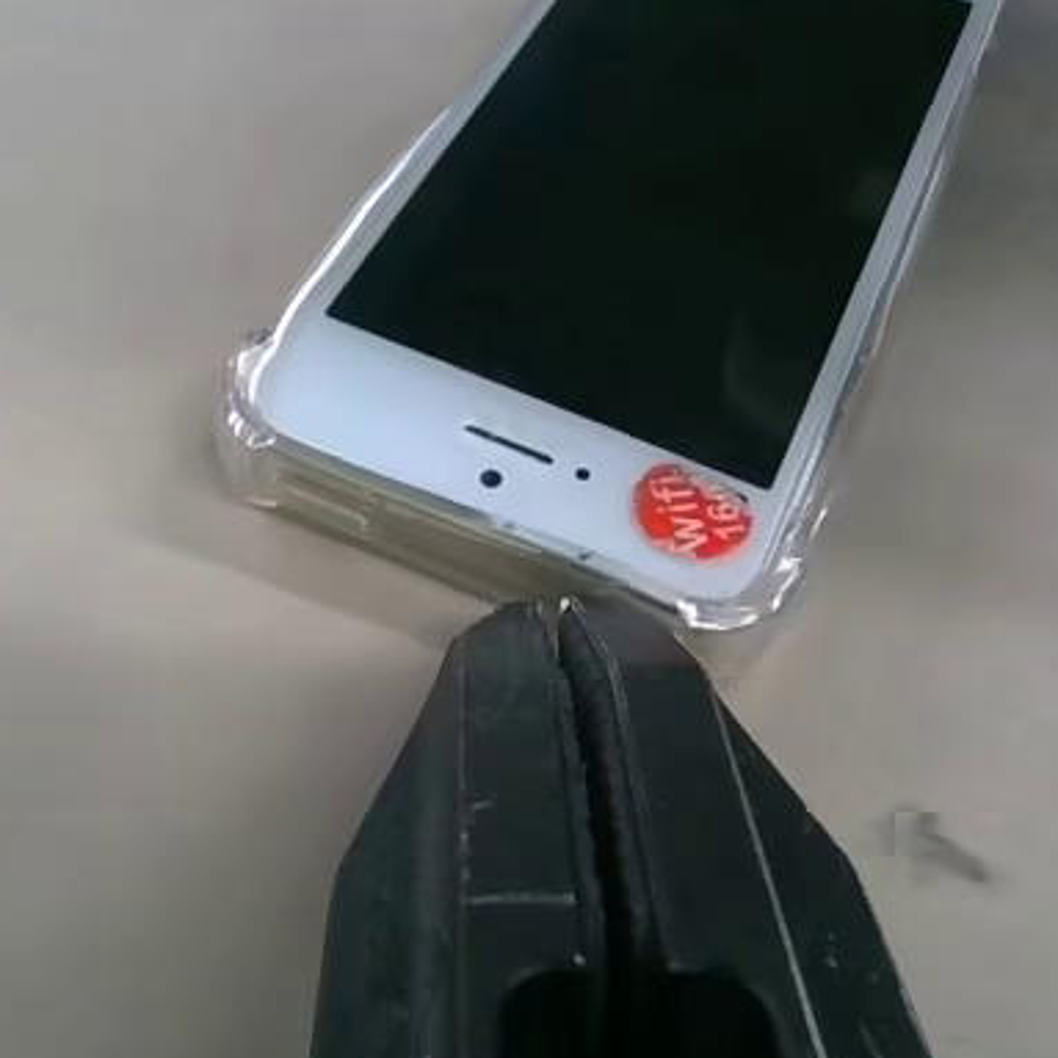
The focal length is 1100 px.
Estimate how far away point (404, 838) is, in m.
0.066
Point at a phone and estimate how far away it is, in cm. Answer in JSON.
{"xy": [592, 327], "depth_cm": 11.8}
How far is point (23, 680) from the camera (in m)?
0.101
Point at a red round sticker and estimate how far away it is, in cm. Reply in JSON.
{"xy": [689, 515], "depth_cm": 10.5}
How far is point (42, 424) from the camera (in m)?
0.116
